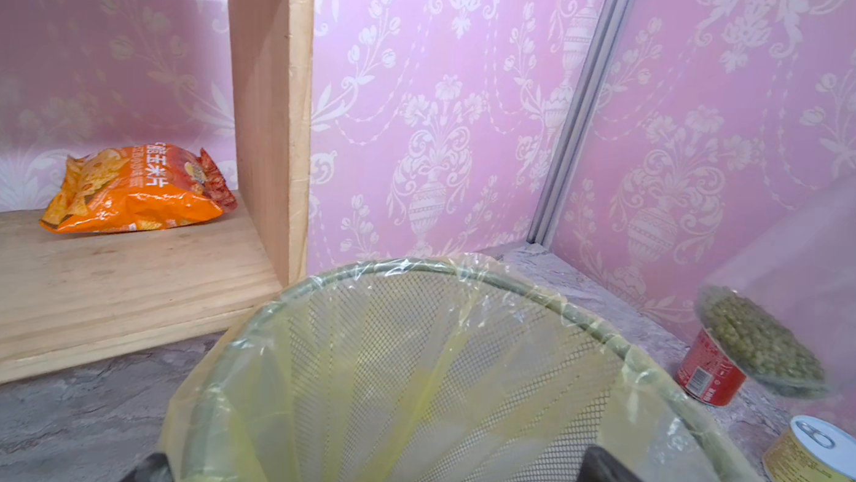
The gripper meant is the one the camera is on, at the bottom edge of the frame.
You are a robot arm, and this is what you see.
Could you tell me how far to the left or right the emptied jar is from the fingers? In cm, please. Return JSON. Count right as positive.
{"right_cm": 21.7}
